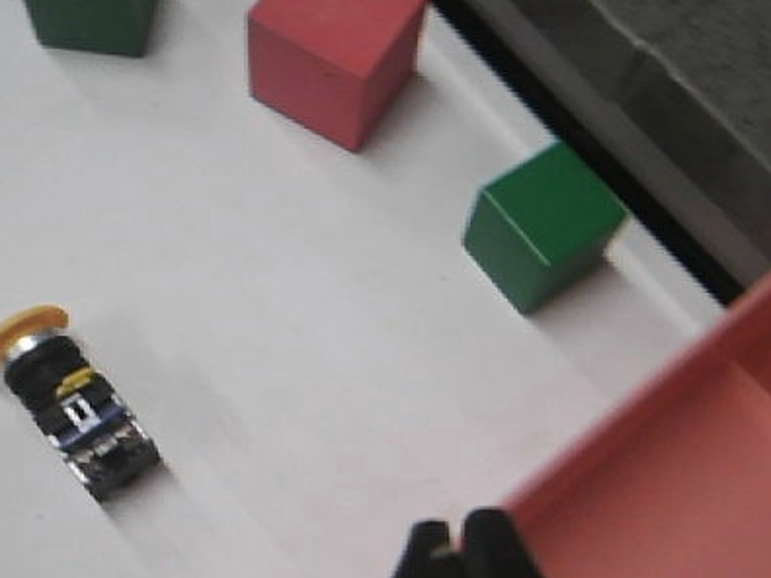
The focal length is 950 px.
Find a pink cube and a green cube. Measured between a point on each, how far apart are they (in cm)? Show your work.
Pink cube: pixel (336, 22), depth: about 39.4 cm
Green cube: pixel (545, 221), depth: about 38.2 cm
Gap across the image: about 11.9 cm
Depth gap = 39.4 - 38.2 = 1.2 cm
Distance = sqrt(gap across the image^2 + depth gap^2) = sqrt(11.9^2 + 1.2^2) = 12.0 cm
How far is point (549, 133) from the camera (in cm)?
45.5
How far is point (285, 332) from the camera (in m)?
0.402
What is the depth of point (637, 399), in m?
0.317
